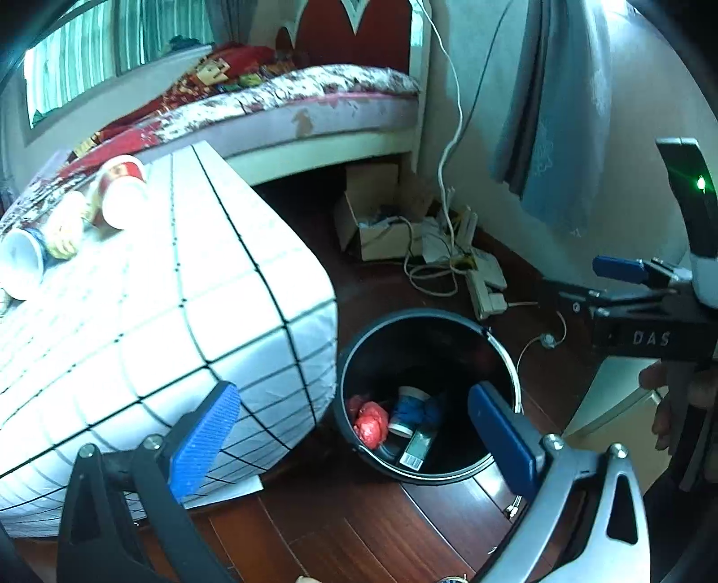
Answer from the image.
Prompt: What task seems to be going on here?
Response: It looks like someone is using hand-held grippers to clear items off the table into the bin.

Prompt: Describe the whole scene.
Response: A gripper is held over a bedroom with a dark wooden floor, where an open black bin holds a few discarded items. A cloth-covered table with some items on it is on the left, and a bed with patterned bedding is behind it. Cables and a cardboard box sit on the floor near the wall, and a second gripper device is held on the right.

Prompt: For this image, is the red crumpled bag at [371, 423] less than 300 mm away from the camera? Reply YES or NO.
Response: NO

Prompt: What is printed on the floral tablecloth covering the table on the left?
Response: The tablecloth isn't floral; it is white with a grid of dark lines.

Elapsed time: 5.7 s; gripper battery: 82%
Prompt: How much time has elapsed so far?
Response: The elapsed time is 5.7 s.

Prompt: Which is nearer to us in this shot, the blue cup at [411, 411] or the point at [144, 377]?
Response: The point at [144, 377]

